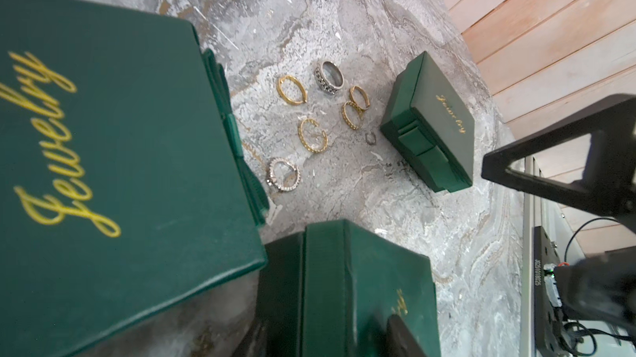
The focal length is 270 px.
Q: What horizontal-and-vertical displacement aligns the gripper with the small green box at (x=428, y=122) (millimeters)? Tell me briefly.
A: Move the gripper 71 millimetres to the right and 36 millimetres up.
Q: Are the gripper fingertips closer than 30 millimetres to the large green box at (x=109, y=193)? Answer yes or no.
A: no
Q: In the direction the gripper is pointing, how far off is the small green box at (x=428, y=122) (millimeters)? Tell me briefly.
A: Still 122 millimetres.
